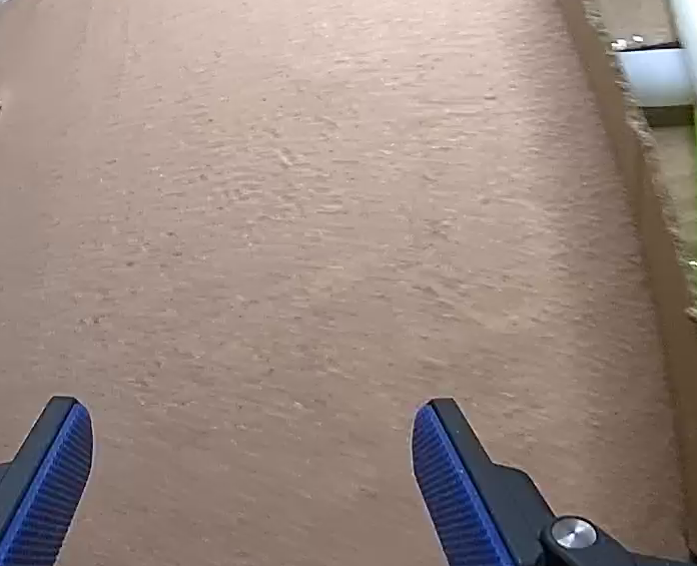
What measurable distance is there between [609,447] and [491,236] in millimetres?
80

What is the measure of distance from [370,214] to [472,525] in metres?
0.150

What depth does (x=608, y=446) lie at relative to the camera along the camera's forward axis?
17.3 centimetres

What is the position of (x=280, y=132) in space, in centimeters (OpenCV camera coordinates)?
(-2.7, -6.2, 24.9)

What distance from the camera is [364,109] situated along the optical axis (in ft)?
0.781

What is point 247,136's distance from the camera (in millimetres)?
254

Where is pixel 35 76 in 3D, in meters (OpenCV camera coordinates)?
(-0.189, -0.127, 0.329)

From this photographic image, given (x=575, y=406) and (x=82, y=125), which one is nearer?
(x=575, y=406)

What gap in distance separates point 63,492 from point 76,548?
160 mm

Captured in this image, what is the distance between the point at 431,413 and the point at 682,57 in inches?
6.23

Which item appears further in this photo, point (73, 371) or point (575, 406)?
point (73, 371)

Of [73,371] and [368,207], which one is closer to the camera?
[368,207]

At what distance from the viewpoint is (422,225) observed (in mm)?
215

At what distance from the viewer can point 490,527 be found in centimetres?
8.1

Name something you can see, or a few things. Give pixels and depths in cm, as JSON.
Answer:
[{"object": "tan cloth", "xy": [297, 205], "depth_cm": 23.5}]

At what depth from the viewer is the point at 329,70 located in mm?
249

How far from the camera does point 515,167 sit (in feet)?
0.687

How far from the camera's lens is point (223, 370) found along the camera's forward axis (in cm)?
22.5
